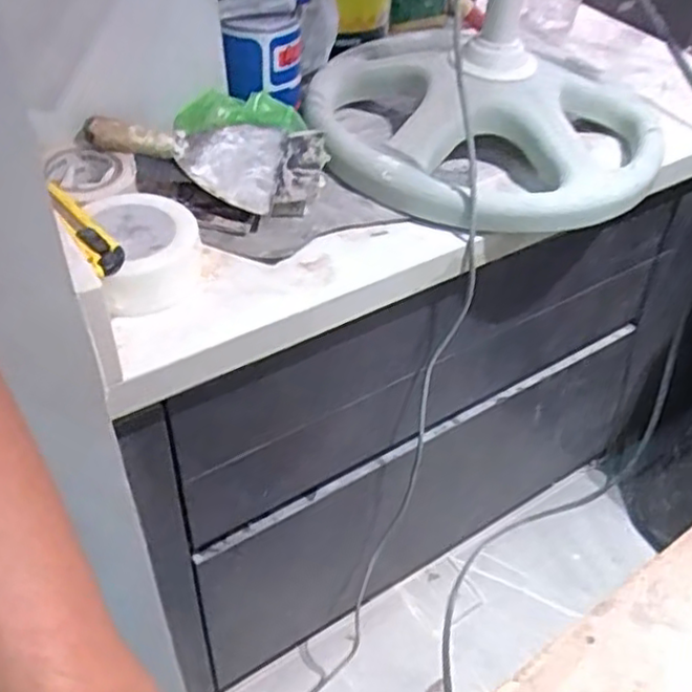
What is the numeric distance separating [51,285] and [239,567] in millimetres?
613

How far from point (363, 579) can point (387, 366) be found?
458 millimetres

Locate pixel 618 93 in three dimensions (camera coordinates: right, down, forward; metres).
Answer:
(0.345, -0.319, 0.935)

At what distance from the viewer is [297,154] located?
0.77 m

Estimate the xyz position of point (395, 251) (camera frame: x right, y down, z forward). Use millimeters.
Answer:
(49, -93, 727)

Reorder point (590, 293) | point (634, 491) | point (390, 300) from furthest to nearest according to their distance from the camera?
point (634, 491)
point (590, 293)
point (390, 300)

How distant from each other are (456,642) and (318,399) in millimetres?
767

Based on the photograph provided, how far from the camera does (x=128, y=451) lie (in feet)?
2.24

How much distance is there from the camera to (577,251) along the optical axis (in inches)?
35.24

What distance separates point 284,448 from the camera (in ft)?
2.68

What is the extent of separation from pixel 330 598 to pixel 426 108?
0.75 metres

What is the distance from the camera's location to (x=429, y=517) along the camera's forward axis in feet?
3.95

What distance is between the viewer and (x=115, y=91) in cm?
79.9

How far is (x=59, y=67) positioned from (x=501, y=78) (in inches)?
17.72

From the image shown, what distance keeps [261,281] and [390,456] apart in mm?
404

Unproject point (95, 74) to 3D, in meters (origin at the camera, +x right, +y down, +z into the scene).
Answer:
(-0.264, -0.286, 0.779)

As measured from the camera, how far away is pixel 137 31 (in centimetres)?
75.7

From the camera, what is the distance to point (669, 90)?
3.189ft

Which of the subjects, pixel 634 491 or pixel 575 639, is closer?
pixel 575 639

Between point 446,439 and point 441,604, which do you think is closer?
point 446,439

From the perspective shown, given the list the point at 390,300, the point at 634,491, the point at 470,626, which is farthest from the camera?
the point at 634,491

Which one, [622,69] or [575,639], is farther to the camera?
[622,69]

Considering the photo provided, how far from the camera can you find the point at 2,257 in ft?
1.65
